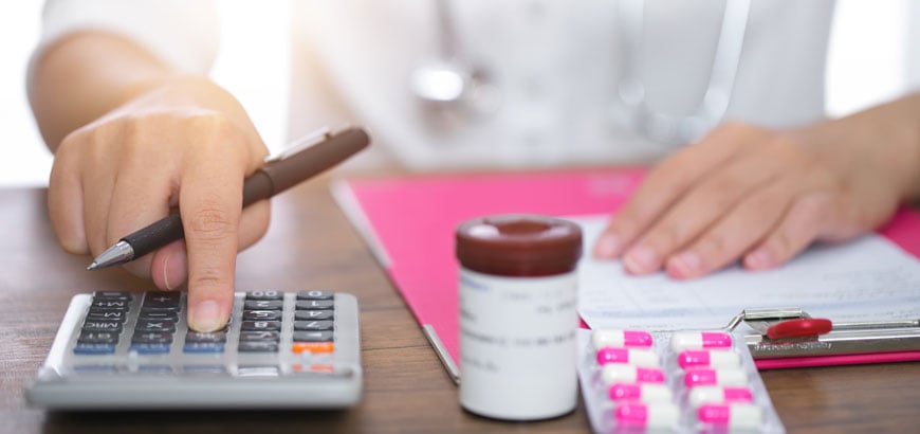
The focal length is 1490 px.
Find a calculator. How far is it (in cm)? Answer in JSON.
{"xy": [203, 363], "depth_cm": 47.2}
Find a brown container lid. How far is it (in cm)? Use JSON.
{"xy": [519, 245], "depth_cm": 44.2}
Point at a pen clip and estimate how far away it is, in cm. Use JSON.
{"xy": [300, 144], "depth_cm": 59.1}
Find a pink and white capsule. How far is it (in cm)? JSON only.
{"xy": [700, 340], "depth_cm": 49.2}
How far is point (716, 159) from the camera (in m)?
0.659
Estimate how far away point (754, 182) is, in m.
0.650
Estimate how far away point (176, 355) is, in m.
0.478
